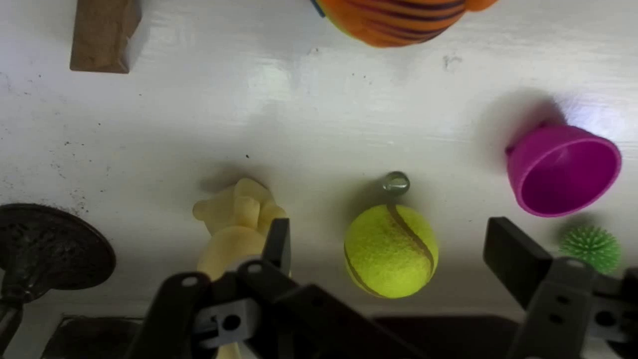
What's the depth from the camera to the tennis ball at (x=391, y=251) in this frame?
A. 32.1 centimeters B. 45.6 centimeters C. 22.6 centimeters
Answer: C
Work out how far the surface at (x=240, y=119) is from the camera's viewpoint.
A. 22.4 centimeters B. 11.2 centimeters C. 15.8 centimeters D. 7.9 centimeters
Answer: A
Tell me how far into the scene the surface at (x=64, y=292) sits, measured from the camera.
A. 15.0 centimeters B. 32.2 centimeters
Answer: B
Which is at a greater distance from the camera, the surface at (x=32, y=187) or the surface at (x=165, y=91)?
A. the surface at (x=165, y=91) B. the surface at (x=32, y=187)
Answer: B
